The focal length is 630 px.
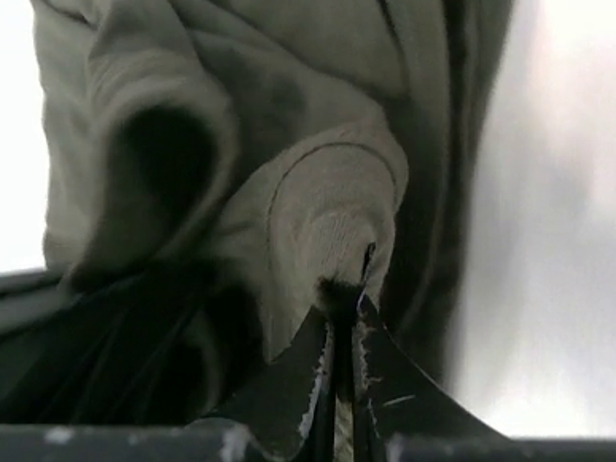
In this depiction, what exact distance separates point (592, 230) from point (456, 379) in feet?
0.233

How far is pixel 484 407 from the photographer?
0.196m

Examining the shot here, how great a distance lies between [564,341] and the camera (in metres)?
0.172

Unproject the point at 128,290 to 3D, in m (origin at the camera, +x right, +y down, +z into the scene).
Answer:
(-0.055, 0.018, 0.191)

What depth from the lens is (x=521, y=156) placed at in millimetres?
179

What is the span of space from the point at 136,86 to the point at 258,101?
0.038 m

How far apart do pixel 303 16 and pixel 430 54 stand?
44 millimetres

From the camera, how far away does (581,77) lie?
0.163 metres

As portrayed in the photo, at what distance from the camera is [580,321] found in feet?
0.550

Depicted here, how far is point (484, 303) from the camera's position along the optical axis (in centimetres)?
19.4

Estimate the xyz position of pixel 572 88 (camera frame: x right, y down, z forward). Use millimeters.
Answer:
(73, -39, 166)

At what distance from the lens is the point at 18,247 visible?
58.9cm

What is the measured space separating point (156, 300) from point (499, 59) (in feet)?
0.419

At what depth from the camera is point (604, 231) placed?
0.528ft

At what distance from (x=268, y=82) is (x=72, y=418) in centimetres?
11.7

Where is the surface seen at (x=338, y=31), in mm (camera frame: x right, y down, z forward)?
(10, -64, 199)

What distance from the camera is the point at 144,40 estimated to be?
0.194 metres

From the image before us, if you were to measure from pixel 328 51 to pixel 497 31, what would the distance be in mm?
53
